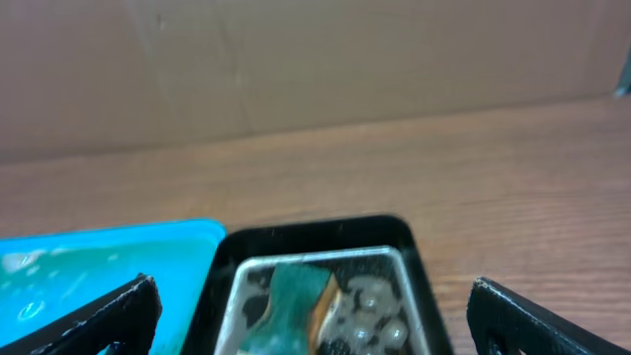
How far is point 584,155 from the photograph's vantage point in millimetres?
428

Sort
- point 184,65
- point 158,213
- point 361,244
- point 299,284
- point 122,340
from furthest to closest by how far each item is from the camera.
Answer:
point 184,65 → point 158,213 → point 361,244 → point 299,284 → point 122,340

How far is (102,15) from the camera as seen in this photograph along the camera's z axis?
0.526 m

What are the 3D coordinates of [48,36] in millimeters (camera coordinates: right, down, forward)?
(-465, -246, 550)

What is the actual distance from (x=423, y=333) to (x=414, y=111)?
439mm

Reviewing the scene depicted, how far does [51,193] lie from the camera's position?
1.833 ft

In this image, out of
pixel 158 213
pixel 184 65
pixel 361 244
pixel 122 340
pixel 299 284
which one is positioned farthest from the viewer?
pixel 184 65

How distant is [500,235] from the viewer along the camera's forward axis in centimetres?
33.2

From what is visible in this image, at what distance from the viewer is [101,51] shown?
56.0 cm

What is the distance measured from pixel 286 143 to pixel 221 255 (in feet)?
1.026

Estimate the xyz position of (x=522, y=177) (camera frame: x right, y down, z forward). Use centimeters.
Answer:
(26.1, 0.0, 40.8)

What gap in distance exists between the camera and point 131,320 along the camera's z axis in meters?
0.081

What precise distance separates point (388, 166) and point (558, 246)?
224 mm

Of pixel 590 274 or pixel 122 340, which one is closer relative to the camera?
pixel 122 340

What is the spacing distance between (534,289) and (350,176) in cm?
25.6

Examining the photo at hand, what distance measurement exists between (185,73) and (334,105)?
0.909 ft

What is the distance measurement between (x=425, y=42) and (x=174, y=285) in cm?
51.3

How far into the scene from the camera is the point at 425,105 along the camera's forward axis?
59.5 centimetres

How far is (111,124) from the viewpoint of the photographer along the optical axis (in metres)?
0.641

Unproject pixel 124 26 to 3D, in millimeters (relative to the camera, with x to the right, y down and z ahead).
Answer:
(-322, -256, 535)

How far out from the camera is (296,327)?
242mm

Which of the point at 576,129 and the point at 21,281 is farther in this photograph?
the point at 576,129

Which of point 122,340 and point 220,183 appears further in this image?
point 220,183
